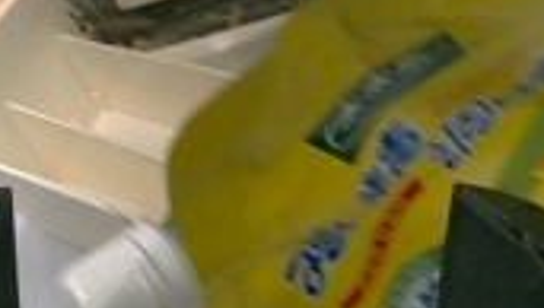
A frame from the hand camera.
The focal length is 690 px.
1. Tell me how far it is between point (450, 65) and point (112, 7). [mm] Reply in plain English.
Looks like 208 mm.
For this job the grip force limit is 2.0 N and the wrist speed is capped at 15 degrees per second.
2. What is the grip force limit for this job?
2.0 N
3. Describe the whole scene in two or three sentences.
A yellow pouch with a white cap and blue, red and green printing fills much of the view, between dark gripper fingers at the edges. Behind it on the left is a cream-coloured tray or box with divided compartments. A dark, blurry item is partly visible at the top.
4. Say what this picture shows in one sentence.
It shows a close, slightly blurry view of a yellow printed pouch with a white cap in front of a cream-coloured compartmented tray.
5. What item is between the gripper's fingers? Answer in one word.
Pouch
